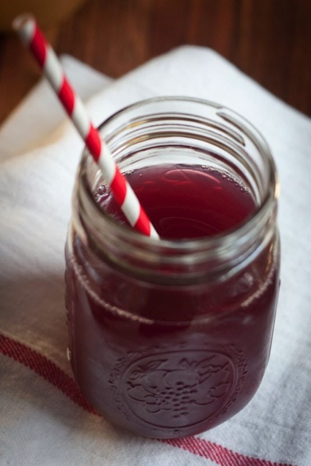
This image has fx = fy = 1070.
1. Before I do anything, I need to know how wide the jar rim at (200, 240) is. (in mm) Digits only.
66
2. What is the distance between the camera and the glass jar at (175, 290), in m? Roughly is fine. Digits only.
0.40
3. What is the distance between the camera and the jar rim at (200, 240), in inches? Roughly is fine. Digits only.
15
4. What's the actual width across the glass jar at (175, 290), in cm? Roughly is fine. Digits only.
8
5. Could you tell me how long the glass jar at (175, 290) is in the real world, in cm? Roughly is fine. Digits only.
13
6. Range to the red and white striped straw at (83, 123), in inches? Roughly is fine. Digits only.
15
